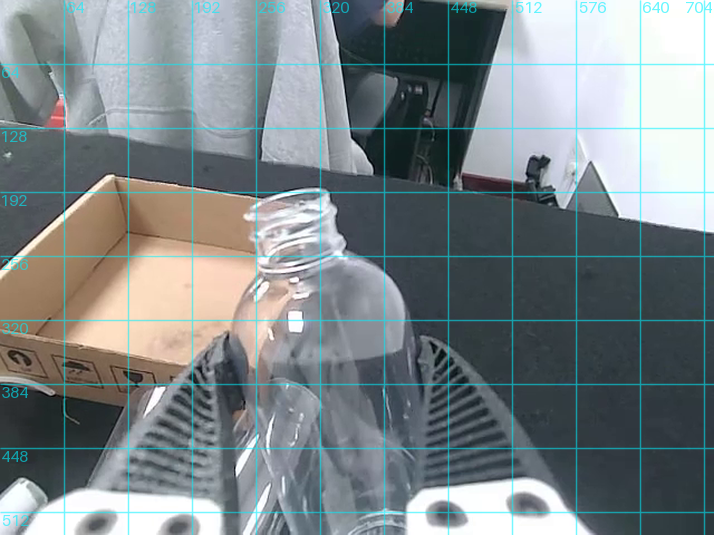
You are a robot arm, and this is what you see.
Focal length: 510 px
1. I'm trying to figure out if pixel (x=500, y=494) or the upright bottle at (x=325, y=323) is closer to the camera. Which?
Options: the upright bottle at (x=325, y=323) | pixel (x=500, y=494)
pixel (x=500, y=494)
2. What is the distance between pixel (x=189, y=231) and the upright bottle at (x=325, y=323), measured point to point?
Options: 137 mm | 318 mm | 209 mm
318 mm
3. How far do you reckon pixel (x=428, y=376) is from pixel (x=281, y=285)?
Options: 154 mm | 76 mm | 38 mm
38 mm
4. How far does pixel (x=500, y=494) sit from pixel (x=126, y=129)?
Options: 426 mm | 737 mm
737 mm
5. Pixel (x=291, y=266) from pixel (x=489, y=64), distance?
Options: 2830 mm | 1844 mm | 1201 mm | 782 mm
1844 mm
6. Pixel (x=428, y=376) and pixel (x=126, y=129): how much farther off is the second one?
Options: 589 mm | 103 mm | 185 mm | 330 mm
589 mm
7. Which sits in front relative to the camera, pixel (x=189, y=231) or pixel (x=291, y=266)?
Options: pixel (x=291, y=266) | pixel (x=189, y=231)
pixel (x=291, y=266)
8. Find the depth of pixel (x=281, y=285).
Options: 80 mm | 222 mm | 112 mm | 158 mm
112 mm
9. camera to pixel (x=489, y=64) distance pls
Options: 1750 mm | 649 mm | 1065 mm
1750 mm
